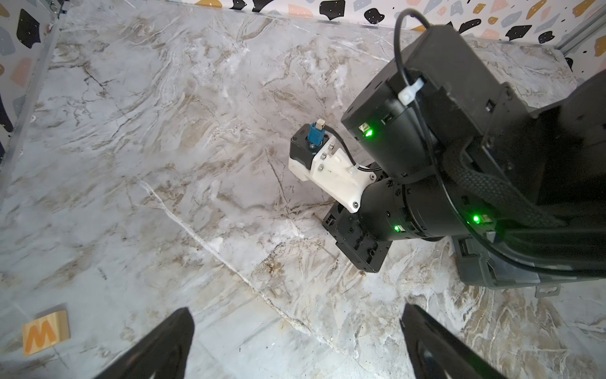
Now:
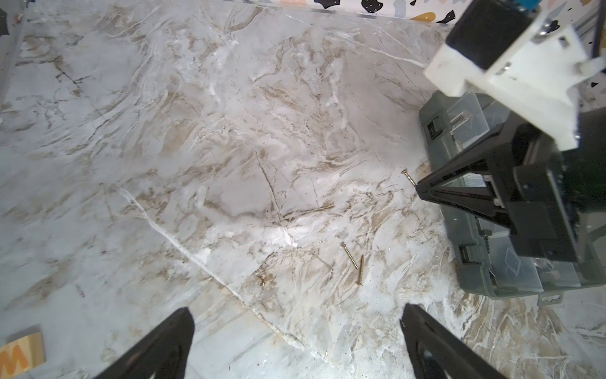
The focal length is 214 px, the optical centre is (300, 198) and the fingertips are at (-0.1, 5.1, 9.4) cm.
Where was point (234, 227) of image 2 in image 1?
[244, 219]
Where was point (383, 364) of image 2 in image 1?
[386, 351]
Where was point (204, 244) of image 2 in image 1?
[217, 233]
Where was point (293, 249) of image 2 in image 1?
[300, 240]
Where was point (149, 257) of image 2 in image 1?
[166, 244]
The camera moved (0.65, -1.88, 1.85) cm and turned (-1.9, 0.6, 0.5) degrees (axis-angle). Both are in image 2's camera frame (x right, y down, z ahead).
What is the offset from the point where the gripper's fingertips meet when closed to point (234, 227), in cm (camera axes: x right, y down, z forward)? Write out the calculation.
Same point in image 1: (244, 219)
Lens distortion: small
Corrected for the turn = (244, 219) rotated by (1.9, -0.6, -0.5) degrees = (242, 212)
Disparity in y = 212 − 227 = -15 px
Pixels from centre = 212 − 198 = 14 px
Depth = (focal length × move down − pixels from centre × move ahead) / disparity = (214 × (-1.88) − 14 × 1.85) / (-15) = (-402.32 − 25.9) / (-15) = -428.22 / (-15) = 28.5 cm
Right of the camera ≈ -8.8 cm
Down from the camera ≈ 3.7 cm
Offset = (right, down, depth) − fingertips = (-8.8, 3.7, 28.5) − (-0.1, 5.1, 9.4) = (-8.7, -1.4, 19.1) cm
Between the fingers? no
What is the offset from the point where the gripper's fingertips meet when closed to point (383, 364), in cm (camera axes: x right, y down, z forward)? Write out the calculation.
Same point in image 1: (386, 351)
Lens distortion: small
Corrected for the turn = (386, 351) rotated by (1.9, -0.6, -0.5) degrees = (383, 339)
Disparity in y = 339 − 364 = -25 px
Pixels from centre = 339 − 198 = 141 px
Depth = (focal length × move down − pixels from centre × move ahead) / disparity = (214 × (-1.88) − 141 × 1.85) / (-25) = (-402.32 − 260.85) / (-25) = -663.17 / (-25) = 26.5 cm
Right of the camera ≈ 10.4 cm
Down from the camera ≈ 19.3 cm
Offset = (right, down, depth) − fingertips = (10.4, 19.3, 26.5) − (-0.1, 5.1, 9.4) = (10.5, 14.2, 17.1) cm
Between the fingers? no
